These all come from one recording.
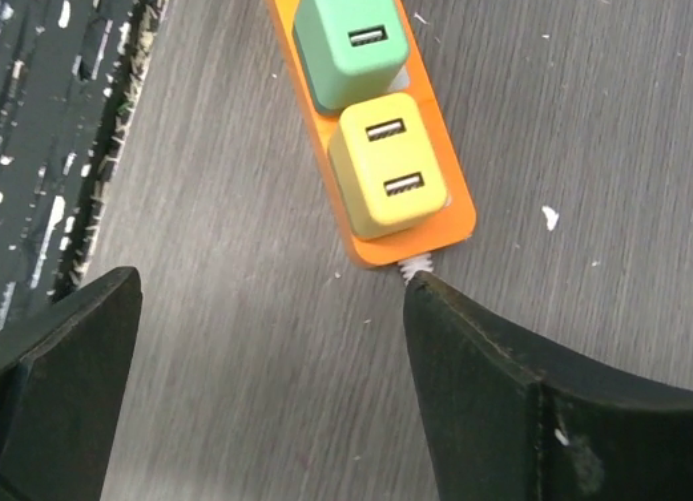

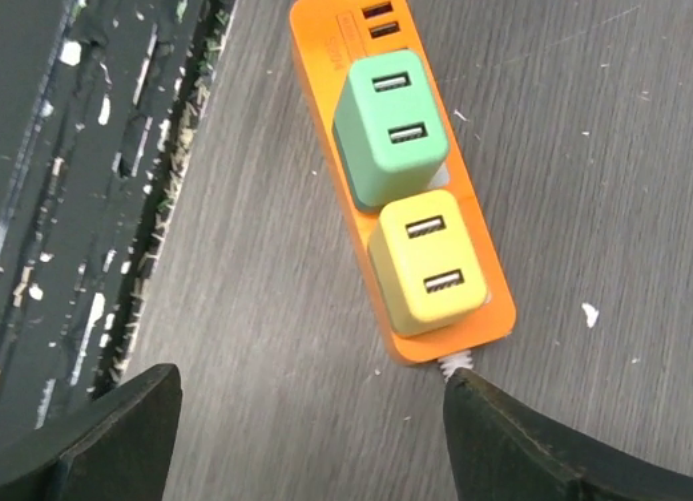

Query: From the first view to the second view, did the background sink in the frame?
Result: yes
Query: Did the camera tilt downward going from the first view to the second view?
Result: no
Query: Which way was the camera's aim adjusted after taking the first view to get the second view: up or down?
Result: up
